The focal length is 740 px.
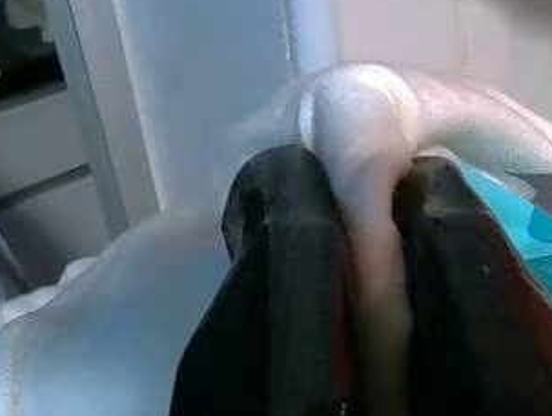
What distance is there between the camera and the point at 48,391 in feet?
0.449

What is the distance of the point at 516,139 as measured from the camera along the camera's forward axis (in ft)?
0.382

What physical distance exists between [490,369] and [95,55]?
313 mm

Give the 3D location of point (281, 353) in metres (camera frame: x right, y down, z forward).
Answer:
(0.000, 0.012, 0.064)

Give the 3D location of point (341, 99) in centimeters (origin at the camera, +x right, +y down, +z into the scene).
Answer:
(0.9, -1.4, 9.6)

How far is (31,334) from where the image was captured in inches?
5.67

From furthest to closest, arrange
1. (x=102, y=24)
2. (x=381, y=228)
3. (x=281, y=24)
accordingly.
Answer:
(x=102, y=24) → (x=281, y=24) → (x=381, y=228)

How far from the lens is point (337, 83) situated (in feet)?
0.326

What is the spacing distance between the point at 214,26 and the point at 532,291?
0.222 m

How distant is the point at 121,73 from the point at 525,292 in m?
0.309

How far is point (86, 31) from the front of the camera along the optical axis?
1.103ft

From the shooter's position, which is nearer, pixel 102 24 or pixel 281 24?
pixel 281 24

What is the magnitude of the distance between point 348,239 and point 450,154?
3.3 cm

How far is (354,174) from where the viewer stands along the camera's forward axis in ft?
0.281

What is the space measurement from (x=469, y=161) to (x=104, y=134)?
287mm

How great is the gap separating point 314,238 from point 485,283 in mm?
17

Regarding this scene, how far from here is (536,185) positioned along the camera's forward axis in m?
0.120

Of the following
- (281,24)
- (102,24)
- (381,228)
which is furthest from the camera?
(102,24)

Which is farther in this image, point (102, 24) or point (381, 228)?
point (102, 24)

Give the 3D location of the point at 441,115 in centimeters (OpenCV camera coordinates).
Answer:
(2.4, -1.3, 10.5)

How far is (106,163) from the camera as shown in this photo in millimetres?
389

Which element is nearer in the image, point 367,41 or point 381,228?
point 381,228

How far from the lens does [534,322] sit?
6.5 cm
